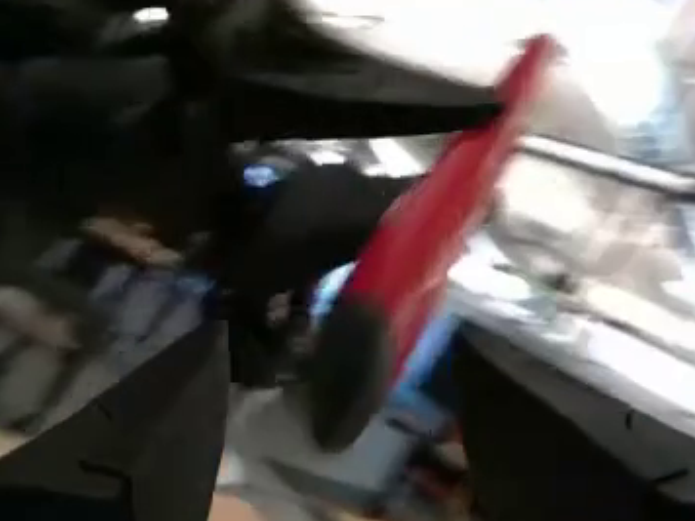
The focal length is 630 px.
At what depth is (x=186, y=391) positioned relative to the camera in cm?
7.6

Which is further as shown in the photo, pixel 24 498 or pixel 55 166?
pixel 55 166

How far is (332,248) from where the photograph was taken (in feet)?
0.70

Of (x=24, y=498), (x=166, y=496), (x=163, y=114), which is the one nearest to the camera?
(x=24, y=498)

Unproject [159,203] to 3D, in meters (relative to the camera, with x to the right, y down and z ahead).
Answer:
(-0.065, -0.019, 0.213)

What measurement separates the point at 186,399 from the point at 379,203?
0.491ft

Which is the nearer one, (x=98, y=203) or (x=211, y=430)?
(x=211, y=430)

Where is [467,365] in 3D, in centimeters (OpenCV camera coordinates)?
(1.7, 1.5, 9.6)

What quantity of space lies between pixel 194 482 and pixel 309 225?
140mm

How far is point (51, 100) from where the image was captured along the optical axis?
0.20 m

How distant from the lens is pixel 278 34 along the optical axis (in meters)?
0.19

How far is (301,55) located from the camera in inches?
7.45

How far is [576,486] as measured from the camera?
0.07 m

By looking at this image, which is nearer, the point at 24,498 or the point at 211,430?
the point at 24,498

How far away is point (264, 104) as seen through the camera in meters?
0.18

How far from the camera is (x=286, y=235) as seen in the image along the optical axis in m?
0.21

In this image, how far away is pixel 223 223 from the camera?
0.22m

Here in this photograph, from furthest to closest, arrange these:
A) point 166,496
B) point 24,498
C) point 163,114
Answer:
point 163,114 > point 166,496 > point 24,498

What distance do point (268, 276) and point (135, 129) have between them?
0.216 feet

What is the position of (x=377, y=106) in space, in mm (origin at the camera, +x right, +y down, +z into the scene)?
(8, -44, 183)

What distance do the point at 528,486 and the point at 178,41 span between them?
15.3 centimetres
